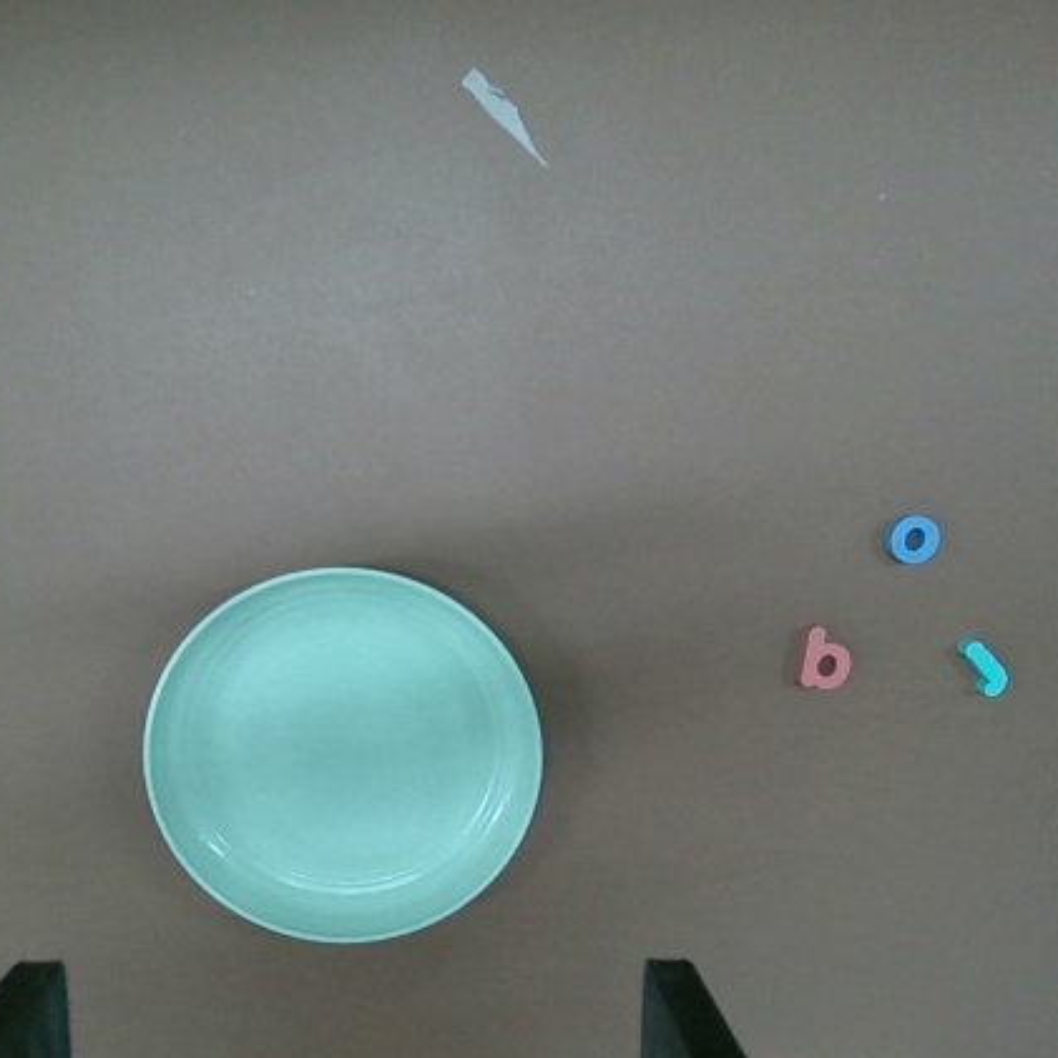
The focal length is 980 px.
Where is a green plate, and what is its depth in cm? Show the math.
Pixel: (343, 730)
Edges: (144, 755), (541, 755)
Size in pixels = 541 − 144 = 397 px
Physical size ≈ 19.8 cm
Distance from the camera = focal length × physical size ÷ size in pixels = 980 × 19.8 ÷ 397 = 48.9 cm
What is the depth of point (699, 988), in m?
0.138
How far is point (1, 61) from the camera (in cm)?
43.8
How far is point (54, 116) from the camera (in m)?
0.444
